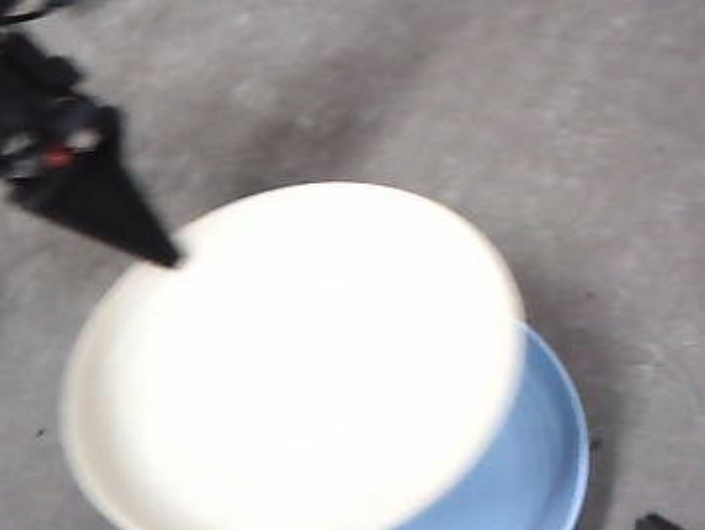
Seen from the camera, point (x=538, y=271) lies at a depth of 49.6cm.
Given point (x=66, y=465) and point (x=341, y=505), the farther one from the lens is point (x=66, y=465).
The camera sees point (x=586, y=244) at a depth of 50.1cm.
